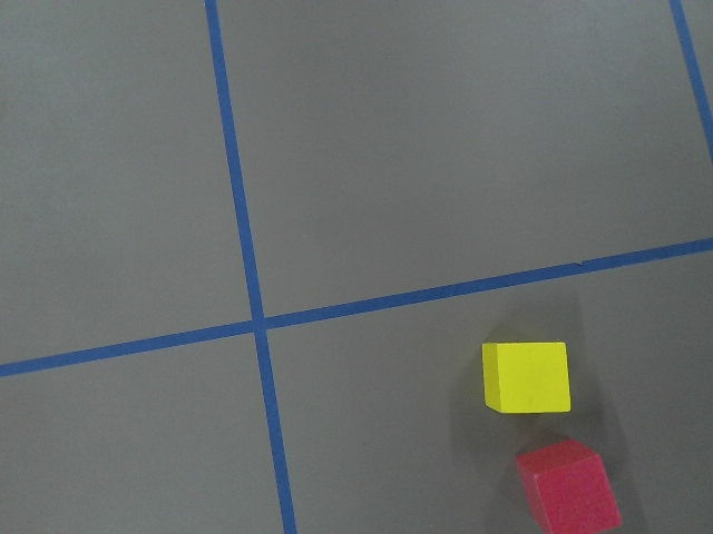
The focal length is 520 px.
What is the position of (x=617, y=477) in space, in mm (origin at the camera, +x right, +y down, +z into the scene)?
(207, 166, 409)

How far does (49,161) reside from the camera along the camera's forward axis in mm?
446

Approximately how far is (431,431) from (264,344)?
0.501ft

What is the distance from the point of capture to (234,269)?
1.419 feet

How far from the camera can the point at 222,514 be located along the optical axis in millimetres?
413

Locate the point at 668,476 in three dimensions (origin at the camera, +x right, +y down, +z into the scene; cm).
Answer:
(24.8, 16.5, 40.8)

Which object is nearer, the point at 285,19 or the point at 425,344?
the point at 425,344

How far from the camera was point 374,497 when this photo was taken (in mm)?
411

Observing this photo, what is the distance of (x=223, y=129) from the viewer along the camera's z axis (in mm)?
445

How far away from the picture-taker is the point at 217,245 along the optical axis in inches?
17.12

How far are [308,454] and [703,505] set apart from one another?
31.5 cm

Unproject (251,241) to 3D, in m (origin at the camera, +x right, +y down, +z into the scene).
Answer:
(-0.089, -0.023, 0.435)

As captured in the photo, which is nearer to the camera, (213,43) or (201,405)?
(201,405)

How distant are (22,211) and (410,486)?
1.307 ft

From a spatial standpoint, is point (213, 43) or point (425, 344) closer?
point (425, 344)

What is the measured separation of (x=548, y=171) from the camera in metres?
0.435

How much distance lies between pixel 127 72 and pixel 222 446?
331mm

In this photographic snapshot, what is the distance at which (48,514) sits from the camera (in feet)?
1.363

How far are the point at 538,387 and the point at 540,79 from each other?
0.855ft

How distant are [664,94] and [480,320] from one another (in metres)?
0.251

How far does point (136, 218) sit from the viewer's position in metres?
0.439
